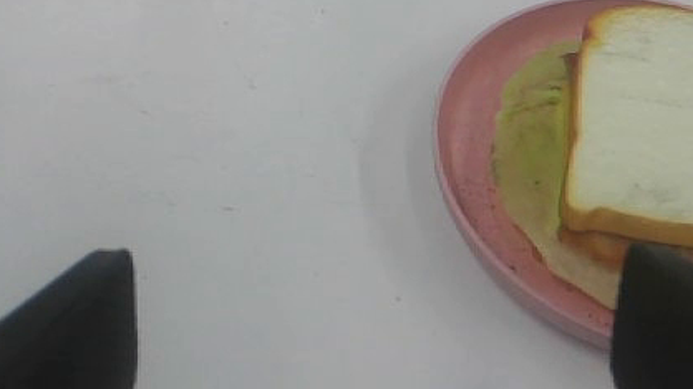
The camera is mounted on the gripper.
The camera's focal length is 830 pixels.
the sandwich @ (688, 141) lateral displacement from the fingertips	right: 5.8 inches
the round pink plate @ (466, 182) lateral displacement from the fingertips	right: 2.0 inches
the round pink plate @ (466, 182) depth along approach from the fingertips	10.7 inches
the sandwich @ (688, 141) offset from fingertips along pointing direction	9.6 inches
